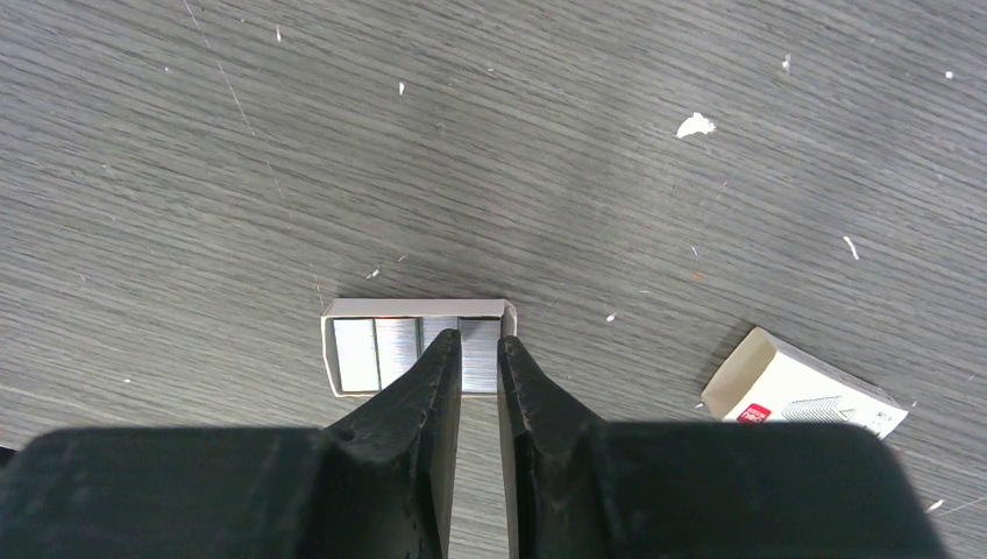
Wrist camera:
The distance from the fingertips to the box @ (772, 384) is 9.2 cm.
